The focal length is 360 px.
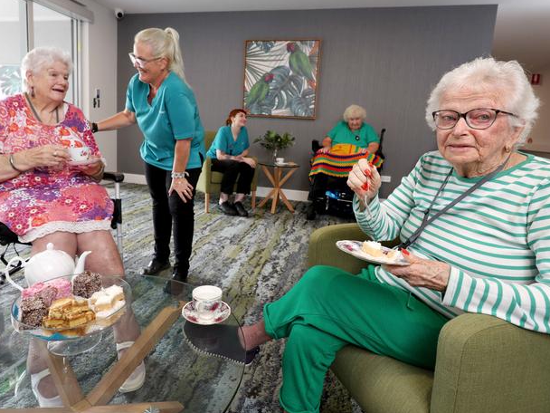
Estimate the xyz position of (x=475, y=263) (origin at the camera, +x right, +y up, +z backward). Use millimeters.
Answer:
(524, -148, -956)

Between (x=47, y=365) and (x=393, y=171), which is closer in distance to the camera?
(x=47, y=365)

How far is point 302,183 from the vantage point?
16.2 ft

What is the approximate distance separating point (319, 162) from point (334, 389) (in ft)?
9.24

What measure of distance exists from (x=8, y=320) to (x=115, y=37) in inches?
201

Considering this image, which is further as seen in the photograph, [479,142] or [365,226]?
[365,226]

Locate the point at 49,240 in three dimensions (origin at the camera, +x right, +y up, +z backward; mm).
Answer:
(-892, -134, -1413)

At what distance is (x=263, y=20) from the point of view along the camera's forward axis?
15.3ft

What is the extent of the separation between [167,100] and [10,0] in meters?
3.56

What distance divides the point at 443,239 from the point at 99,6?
5.32 metres

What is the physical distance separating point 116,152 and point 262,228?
313 cm

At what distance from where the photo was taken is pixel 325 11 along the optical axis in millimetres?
4480

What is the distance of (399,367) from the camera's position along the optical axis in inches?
36.0

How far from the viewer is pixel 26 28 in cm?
383

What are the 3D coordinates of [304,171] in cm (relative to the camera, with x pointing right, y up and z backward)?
(40, 47, -489)

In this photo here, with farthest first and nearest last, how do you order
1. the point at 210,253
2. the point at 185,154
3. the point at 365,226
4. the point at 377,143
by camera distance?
1. the point at 377,143
2. the point at 210,253
3. the point at 185,154
4. the point at 365,226

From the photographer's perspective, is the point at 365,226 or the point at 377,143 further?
the point at 377,143

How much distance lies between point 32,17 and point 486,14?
5028 mm

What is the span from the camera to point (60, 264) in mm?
1034

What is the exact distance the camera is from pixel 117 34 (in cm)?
508

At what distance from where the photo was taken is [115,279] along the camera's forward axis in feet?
3.85

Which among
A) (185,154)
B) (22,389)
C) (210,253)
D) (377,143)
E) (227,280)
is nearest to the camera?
(22,389)

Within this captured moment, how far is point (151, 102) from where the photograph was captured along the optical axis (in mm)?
1943
